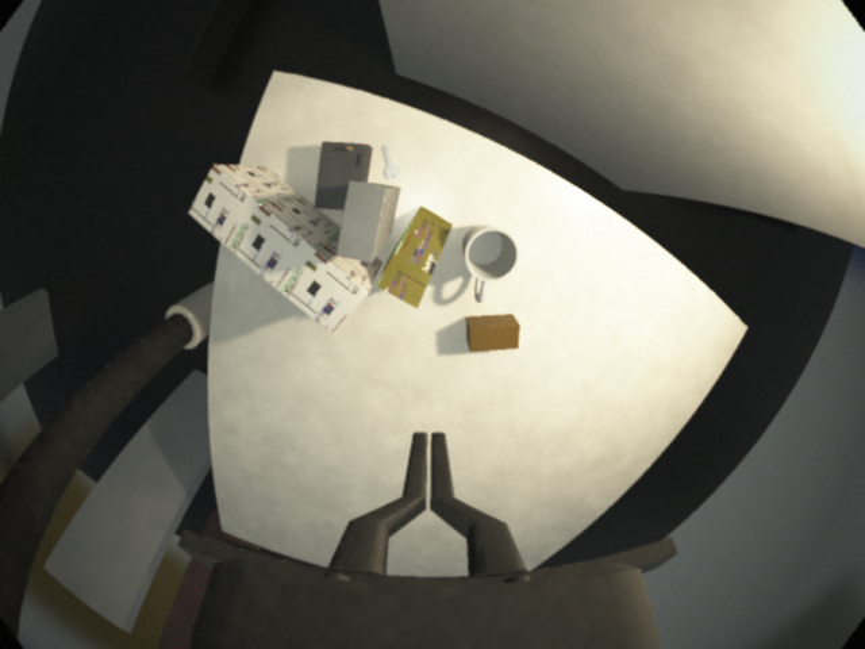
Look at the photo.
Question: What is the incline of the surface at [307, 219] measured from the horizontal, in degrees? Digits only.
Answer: 90

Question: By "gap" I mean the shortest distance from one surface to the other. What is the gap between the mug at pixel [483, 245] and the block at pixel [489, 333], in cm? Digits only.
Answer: 3.7

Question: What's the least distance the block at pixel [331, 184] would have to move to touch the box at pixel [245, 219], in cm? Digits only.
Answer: 0.7

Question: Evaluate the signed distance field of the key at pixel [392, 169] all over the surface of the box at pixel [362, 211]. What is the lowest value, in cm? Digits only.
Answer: 0.9

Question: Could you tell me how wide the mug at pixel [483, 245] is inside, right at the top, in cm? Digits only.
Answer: 6.5

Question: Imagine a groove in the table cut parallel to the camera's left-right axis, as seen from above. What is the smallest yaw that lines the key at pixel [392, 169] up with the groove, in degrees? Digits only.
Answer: 67

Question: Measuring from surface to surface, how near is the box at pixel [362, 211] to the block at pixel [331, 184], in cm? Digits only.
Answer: 1.3

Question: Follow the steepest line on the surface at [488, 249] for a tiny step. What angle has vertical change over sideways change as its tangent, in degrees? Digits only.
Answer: 0

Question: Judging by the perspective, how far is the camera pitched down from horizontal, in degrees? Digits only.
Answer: 66

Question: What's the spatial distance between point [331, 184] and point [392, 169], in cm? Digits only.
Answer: 8.9

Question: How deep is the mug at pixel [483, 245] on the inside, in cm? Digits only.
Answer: 6.6

